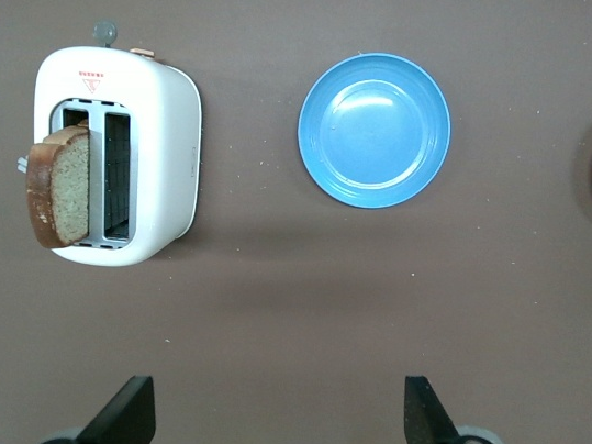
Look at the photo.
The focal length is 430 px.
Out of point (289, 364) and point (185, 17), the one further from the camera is point (289, 364).
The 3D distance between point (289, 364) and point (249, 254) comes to 18.3 centimetres.
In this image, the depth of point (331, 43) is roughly 55.4 centimetres.
